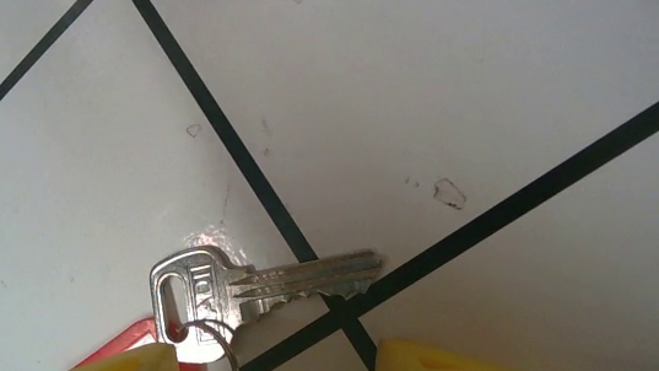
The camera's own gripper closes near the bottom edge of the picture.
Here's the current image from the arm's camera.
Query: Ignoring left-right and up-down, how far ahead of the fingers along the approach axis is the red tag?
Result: Roughly 0.020 m.
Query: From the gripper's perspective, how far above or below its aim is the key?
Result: That's 0.004 m up, gripper frame.
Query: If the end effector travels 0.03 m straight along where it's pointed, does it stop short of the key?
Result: No.
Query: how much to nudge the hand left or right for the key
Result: 0.011 m left to line up with the key.
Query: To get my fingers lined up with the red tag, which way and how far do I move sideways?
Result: 0.032 m left, more or less.
